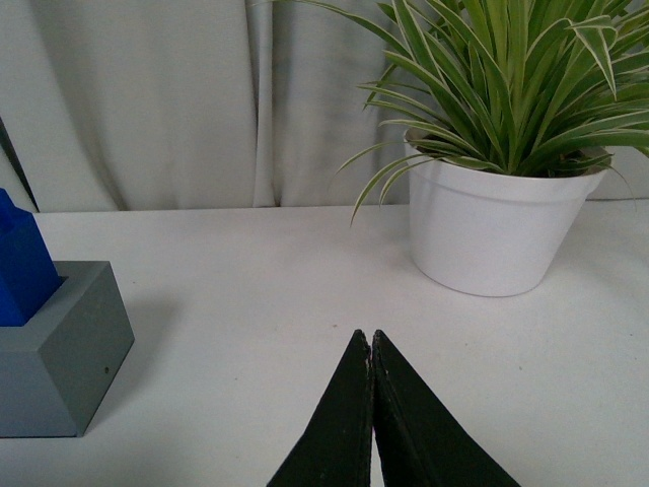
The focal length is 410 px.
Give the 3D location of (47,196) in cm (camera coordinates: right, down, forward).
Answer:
(-37.5, -7.0, 53.9)

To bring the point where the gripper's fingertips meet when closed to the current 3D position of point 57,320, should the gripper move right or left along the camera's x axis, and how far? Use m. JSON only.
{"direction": "left", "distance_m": 0.170}

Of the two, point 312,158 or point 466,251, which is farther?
point 312,158

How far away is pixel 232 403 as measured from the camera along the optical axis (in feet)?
0.95

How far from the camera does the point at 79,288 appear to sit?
0.881 feet

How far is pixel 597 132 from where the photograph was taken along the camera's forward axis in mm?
270

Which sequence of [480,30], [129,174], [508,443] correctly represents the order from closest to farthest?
[508,443] < [480,30] < [129,174]

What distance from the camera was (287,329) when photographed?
1.163ft

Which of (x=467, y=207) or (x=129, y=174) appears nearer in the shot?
(x=467, y=207)

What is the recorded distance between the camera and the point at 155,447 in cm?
25.8

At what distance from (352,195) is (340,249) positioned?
0.13 meters

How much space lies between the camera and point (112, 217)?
1.792ft

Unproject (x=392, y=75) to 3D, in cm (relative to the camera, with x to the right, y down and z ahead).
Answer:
(7.7, -19.6, 45.7)

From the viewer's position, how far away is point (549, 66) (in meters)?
0.29

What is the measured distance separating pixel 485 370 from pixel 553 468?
80 mm

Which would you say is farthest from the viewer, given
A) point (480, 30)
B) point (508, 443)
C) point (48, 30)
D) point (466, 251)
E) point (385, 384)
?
point (48, 30)

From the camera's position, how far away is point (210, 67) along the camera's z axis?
448mm

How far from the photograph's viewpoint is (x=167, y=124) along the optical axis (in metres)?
0.49

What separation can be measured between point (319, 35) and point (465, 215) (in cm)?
26.4

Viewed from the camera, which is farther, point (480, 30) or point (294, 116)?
point (294, 116)

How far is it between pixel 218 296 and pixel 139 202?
0.852ft

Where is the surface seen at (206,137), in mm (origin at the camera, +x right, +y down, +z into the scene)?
(-148, -138, 501)

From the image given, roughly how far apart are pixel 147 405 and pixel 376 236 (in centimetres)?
31.3

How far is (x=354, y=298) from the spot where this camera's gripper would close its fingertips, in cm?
29.4

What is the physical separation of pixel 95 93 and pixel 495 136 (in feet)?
1.45

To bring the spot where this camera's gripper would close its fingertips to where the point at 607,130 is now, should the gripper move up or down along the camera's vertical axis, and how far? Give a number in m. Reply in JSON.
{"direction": "up", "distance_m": 0.101}

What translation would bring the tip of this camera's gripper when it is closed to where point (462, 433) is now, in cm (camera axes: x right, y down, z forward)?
(1.5, 0.8, -3.4)
